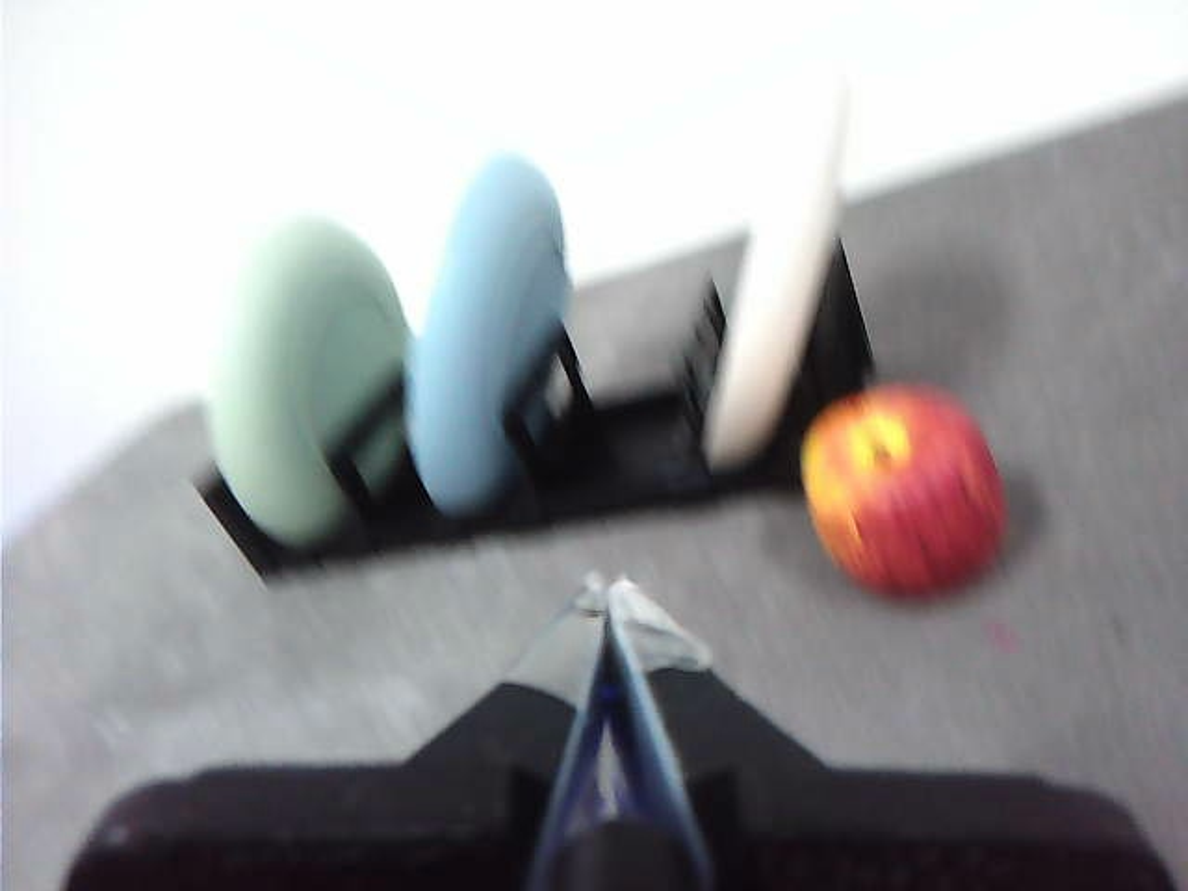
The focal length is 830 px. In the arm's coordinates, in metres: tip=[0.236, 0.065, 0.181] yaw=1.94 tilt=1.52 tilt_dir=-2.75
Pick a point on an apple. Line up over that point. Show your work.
Apple: at (901, 477)
Going straight down, the gripper lands: below the image
Error right in the image ≈ 0.085 m
Error up in the image ≈ 0.176 m
Image right, in the arm's axes = (cos(yaw), sin(yaw)) = (cos(1.94), sin(1.94)) = (-0.361, 0.933)
Image up, in the arm's axes = (-sin(yaw), cos(yaw)) = (-0.933, -0.361)
Move = error right × image right + error up × image up = 0.085 × (-0.361, 0.933) + 0.176 × (-0.933, -0.361) = (-0.195, 0.016) m
New position = tip + move = (0.236, 0.065) + (-0.195, 0.016) = (0.041, 0.081) m
Length of the move = √((-0.195)² + 0.016²) = 0.196 m
Lined up to begin with (within 0.02 m)? 0.196 ≥ 0.02, so no
